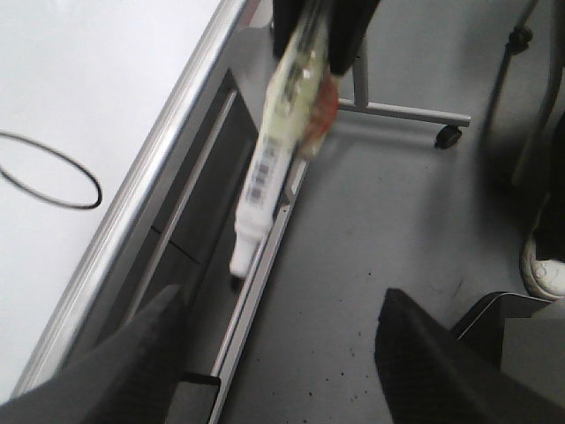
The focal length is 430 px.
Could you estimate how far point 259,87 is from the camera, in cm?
53.3 centimetres
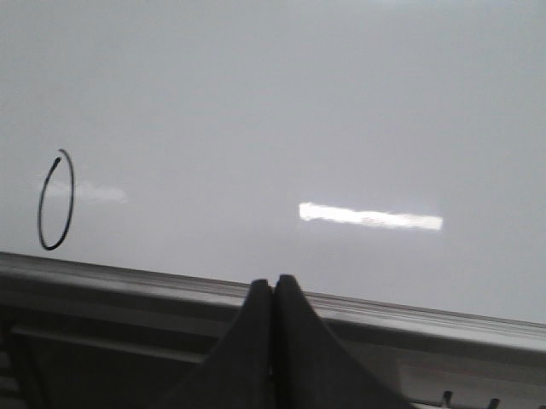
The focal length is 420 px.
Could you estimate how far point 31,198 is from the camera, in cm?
35.7 centimetres
